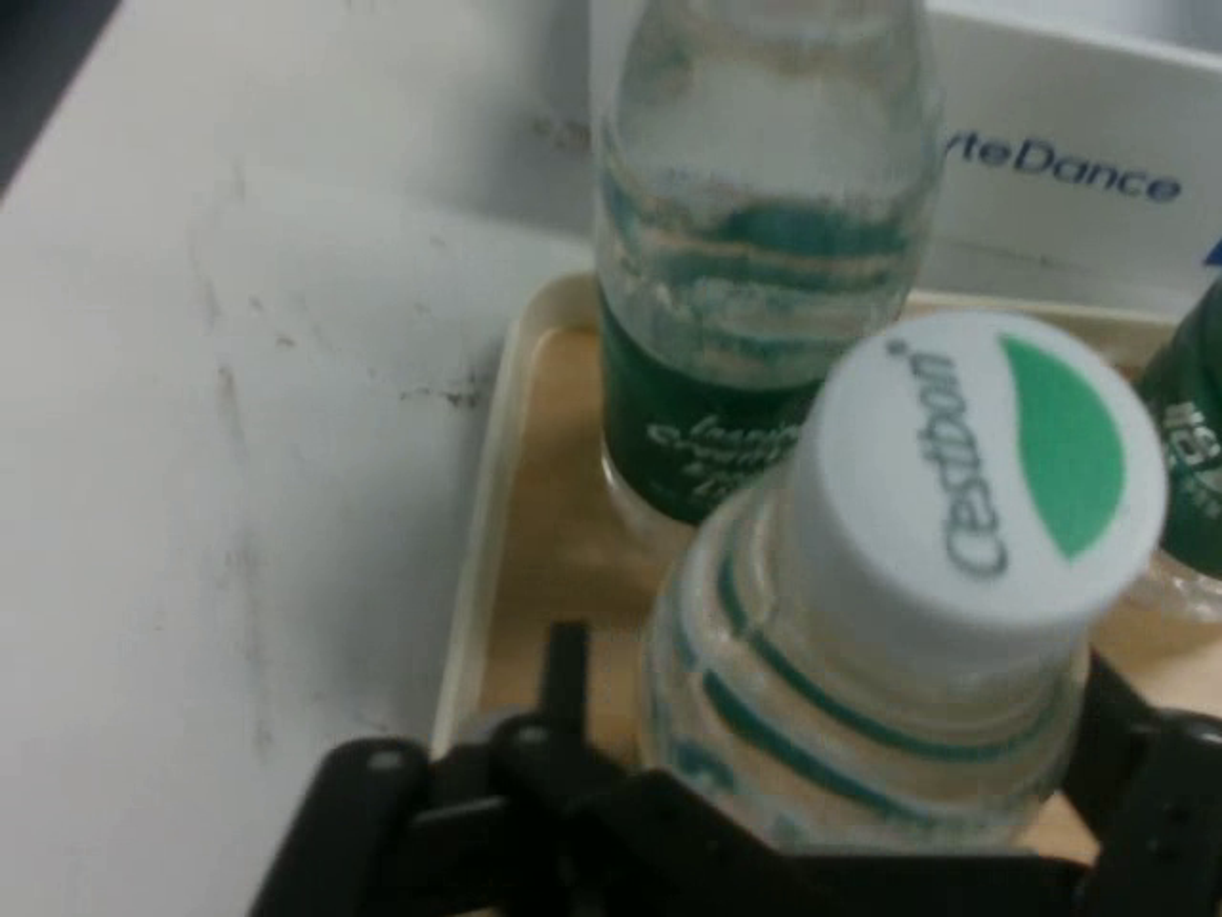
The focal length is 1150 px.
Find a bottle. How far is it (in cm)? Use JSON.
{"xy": [770, 157], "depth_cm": 17.3}
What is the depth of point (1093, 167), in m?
0.304
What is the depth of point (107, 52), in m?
0.375
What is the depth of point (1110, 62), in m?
0.274
